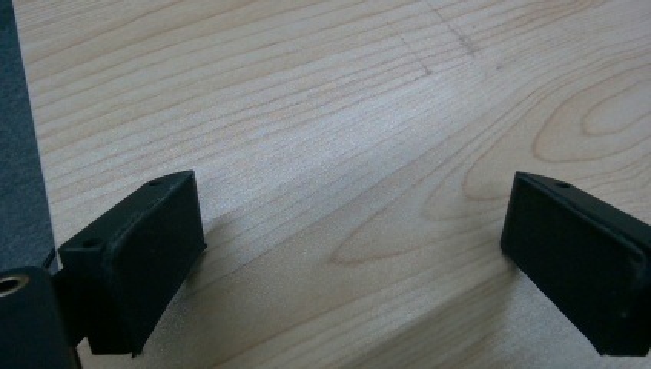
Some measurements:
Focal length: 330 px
nearest to cam (the spot at pixel <633, 60>|the spot at pixel <257, 325>): the spot at pixel <257, 325>
the spot at pixel <154, 172> to the spot at pixel <321, 222> straight line: 5.7 cm
greater camera distance (the spot at pixel <186, 259>, the spot at pixel <476, 166>): the spot at pixel <476, 166>
the spot at pixel <186, 259> → the spot at pixel <633, 60> length: 17.3 cm
the spot at pixel <381, 166> distance from viewpoint: 10.9 cm
the spot at pixel <321, 222> depth from viewpoint: 10.2 cm
the spot at pixel <154, 172> observed depth: 10.9 cm
the spot at pixel <476, 166> to the spot at pixel <257, 325> straight line: 8.3 cm
